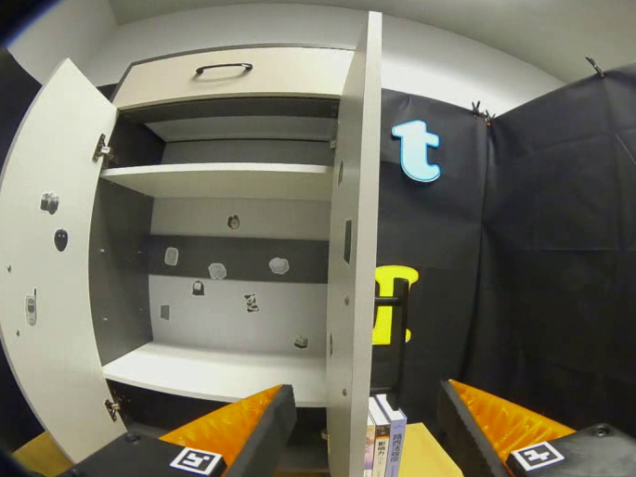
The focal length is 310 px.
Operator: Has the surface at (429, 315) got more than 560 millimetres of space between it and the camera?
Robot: Yes.
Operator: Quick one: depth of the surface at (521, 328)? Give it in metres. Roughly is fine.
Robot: I'd estimate 0.74 metres.
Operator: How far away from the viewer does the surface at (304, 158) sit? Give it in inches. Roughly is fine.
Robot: Somewhere near 29 inches.
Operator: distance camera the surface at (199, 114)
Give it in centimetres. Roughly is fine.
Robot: Around 53 centimetres.
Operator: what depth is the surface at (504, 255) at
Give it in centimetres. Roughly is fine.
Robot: Estimated at 87 centimetres.
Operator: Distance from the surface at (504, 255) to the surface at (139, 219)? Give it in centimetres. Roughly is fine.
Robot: Straight line: 110 centimetres.
